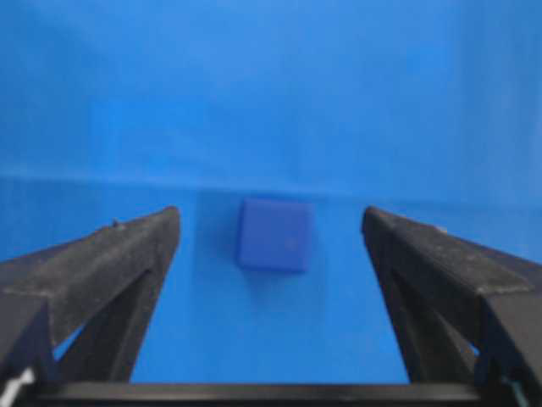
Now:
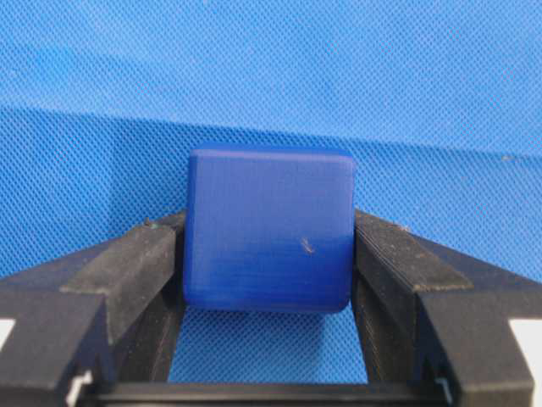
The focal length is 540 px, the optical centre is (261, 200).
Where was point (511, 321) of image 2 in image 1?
moved
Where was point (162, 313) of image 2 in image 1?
on the gripper
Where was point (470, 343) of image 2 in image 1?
on the gripper
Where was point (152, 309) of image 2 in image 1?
on the gripper
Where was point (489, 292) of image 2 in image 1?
on the gripper
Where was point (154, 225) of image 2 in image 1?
on the gripper
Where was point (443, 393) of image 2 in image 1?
on the gripper
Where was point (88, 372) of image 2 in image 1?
on the gripper
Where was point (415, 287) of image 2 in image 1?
on the gripper
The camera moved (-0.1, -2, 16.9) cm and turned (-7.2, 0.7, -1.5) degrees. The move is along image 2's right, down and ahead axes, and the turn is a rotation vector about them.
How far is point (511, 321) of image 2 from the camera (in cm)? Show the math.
Match in image 1: it moved, so can't triangulate
Estimated depth ≈ 8.8 cm
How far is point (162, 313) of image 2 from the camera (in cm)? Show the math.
Match in image 1: it moves with the camera, so can't triangulate
Estimated depth ≈ 13.7 cm
